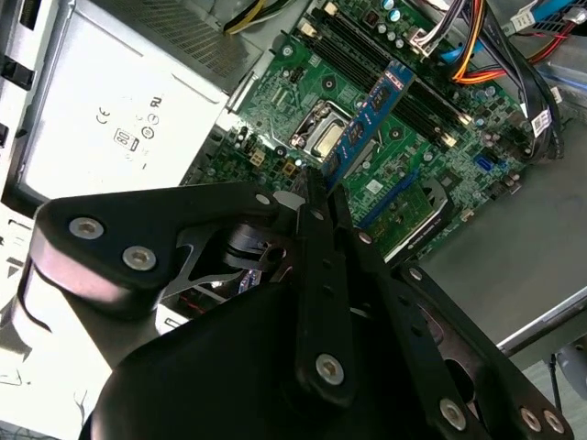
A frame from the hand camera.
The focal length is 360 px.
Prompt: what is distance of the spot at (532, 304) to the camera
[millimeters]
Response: 249mm.

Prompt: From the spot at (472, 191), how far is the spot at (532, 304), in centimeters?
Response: 13cm.

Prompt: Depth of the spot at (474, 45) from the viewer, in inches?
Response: 10in.

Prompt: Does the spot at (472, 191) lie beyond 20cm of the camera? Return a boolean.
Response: True

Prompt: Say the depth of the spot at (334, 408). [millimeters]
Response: 61mm.

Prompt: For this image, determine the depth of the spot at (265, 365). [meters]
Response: 0.07m.

